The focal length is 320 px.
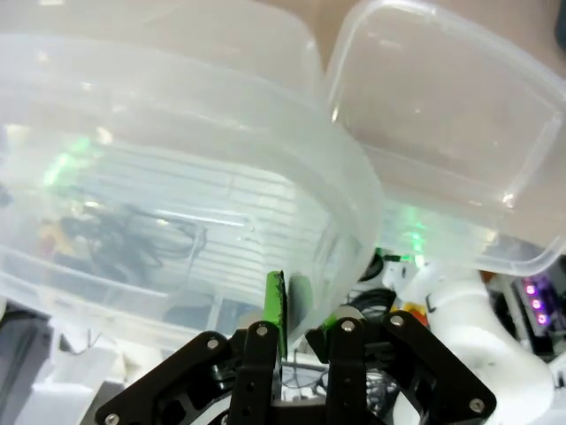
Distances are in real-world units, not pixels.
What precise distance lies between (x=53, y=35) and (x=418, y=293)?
0.66 metres

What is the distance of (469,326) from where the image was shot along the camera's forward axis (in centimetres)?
39.8

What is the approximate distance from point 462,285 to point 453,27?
37.4cm

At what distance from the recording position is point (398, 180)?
359 millimetres

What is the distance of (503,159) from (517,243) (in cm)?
15.4

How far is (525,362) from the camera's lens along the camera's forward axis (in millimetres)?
332

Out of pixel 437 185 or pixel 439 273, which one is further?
pixel 439 273

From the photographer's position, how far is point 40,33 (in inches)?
9.94

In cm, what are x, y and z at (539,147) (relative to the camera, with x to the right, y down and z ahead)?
(31.7, -8.9, 30.1)

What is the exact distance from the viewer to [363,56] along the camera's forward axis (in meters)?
0.27

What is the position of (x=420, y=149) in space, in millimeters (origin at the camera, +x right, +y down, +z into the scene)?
(152, -77, 329)

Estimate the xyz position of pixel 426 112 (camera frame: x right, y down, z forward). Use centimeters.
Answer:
(14.9, -11.1, 30.0)

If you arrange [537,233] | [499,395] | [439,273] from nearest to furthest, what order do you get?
[499,395]
[537,233]
[439,273]

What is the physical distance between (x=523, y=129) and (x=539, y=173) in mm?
79

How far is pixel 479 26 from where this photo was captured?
0.757 feet

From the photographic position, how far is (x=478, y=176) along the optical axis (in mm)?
342

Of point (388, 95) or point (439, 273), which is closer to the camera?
point (388, 95)

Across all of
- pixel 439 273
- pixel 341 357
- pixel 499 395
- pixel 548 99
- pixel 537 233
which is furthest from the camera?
pixel 439 273

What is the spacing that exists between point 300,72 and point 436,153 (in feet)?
0.58

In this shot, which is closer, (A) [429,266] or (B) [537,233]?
(B) [537,233]

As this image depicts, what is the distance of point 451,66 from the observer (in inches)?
10.41

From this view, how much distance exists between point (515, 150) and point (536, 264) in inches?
5.59

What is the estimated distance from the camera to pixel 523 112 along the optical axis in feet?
0.91
